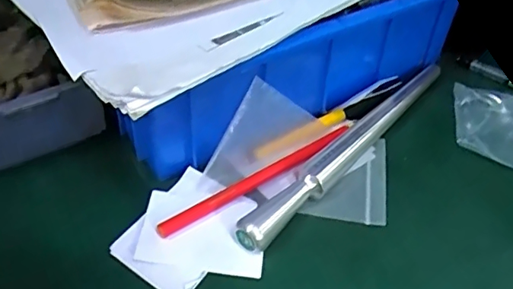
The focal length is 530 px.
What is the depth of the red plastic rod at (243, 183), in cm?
34.8
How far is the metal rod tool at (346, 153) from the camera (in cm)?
37.0
